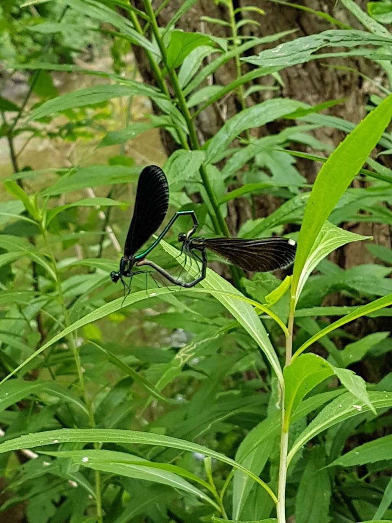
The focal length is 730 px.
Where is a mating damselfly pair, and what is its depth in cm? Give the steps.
Position in the image: (190, 243)
Edges: (131, 222), (290, 262)
Span in the image = sqrt((290 - 131)**2 + (262 - 222)**2) = 164 px
Actual span ~ 5.7 cm
Distance = focal length * actual span / span in the image = 730 * 5.7 / 164 = 25.4 cm
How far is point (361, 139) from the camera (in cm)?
17.2
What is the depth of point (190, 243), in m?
0.257
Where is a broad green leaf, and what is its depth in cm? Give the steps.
Position in the image: (134, 468)
Edges: (47, 453), (217, 506)
Span in the image = sqrt((217 - 47)**2 + (506 - 453)**2) = 178 px
Actual span ~ 5.5 cm
Distance = focal length * actual span / span in the image = 730 * 5.5 / 178 = 22.6 cm
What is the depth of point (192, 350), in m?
0.316
